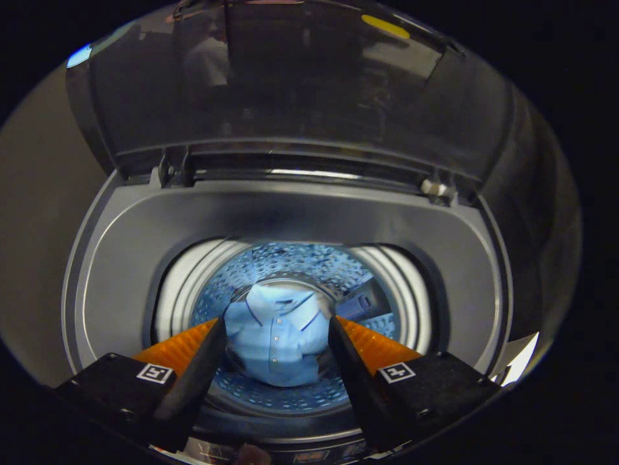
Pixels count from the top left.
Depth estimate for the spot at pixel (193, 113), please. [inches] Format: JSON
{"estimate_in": 4.2}
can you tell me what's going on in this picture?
a gripper with orange and black jaws is reaching toward a light blue shirt in the drum of an open top-loading washing machine.
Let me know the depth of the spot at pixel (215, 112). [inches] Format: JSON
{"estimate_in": 4.4}
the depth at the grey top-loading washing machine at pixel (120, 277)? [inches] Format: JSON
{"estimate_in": 4.6}
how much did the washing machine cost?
i can't tell its price from the photo.
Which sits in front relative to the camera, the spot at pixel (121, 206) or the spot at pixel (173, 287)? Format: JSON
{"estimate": "spot at pixel (121, 206)"}
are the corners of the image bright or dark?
the corners are dark, almost black.
